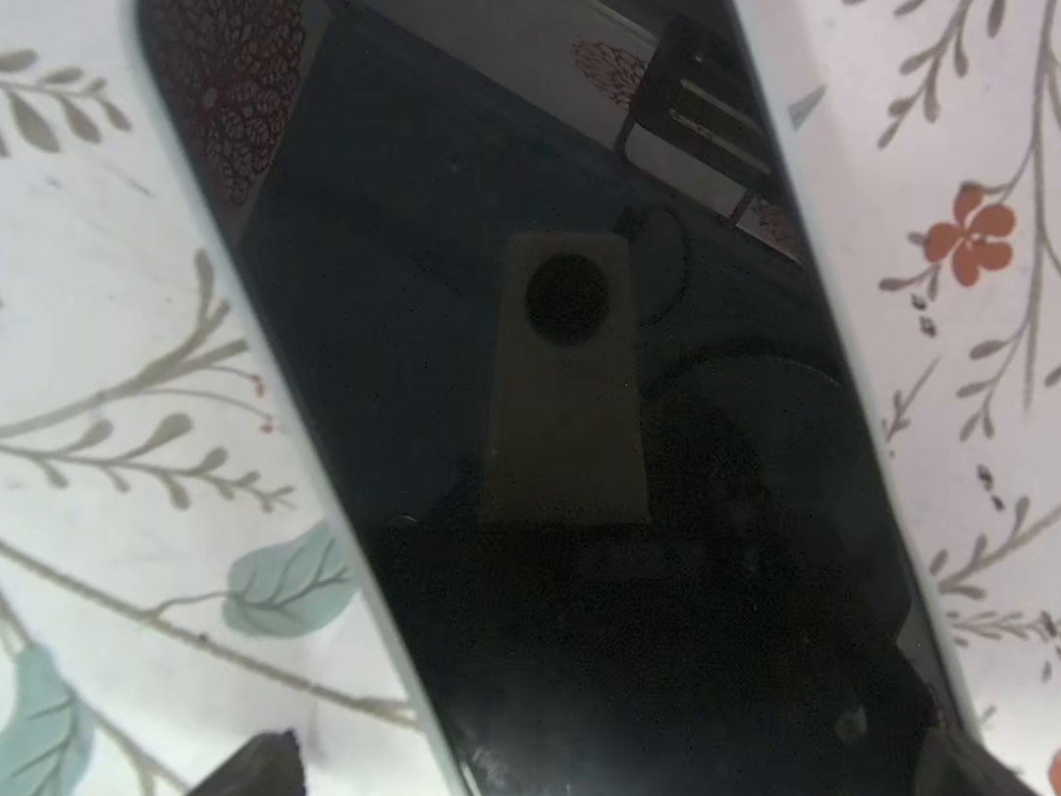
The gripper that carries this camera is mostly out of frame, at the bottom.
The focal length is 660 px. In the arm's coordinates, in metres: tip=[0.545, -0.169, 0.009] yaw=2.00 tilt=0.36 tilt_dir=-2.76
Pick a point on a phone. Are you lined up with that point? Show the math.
Phone: pixel (444, 45)
Where the gripper would land: (602, 770)
Gap right in the picture ≈ -0.019 m
Gap up in the picture ≈ 0.092 m
Picture right, in the arm's axes = (cos(yaw), sin(yaw)) = (cos(2.00), sin(2.00)) = (-0.416, 0.909)
Picture up, in the arm's axes = (-sin(yaw), cos(yaw)) = (-0.909, -0.416)
Move = gap right × picture right + gap up × picture up = -0.019 × (-0.416, 0.909) + 0.092 × (-0.909, -0.416) = (-0.076, -0.056) m
Target = tip + move = (0.545, -0.169) + (-0.076, -0.056) = (0.469, -0.225) m
Distance to move = √((-0.076)² + (-0.056)²) = 0.094 m
Lined up (within 0.02 m)? 0.094 ≥ 0.02, so no
